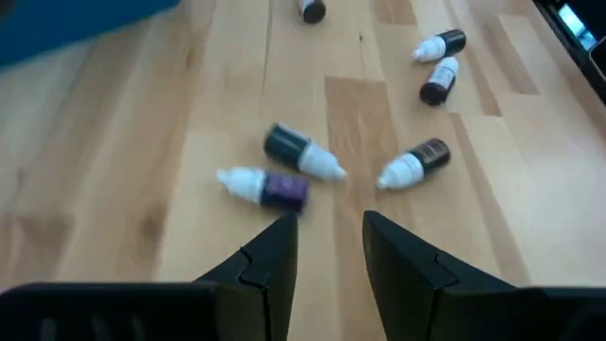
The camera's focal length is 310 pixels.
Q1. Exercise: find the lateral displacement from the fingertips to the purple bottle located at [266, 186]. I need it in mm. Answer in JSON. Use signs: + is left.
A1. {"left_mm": 29}

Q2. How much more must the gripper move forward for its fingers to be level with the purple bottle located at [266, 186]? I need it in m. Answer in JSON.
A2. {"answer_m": 0.045}

